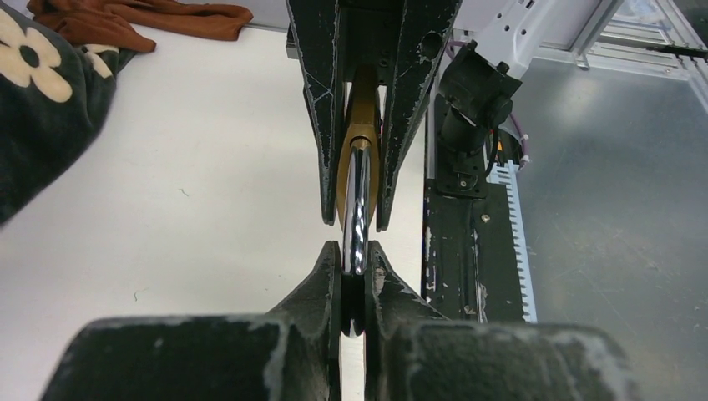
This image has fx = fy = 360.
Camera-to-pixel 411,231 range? 45 cm
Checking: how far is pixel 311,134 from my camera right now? 53 cm
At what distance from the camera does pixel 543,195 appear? 50 cm
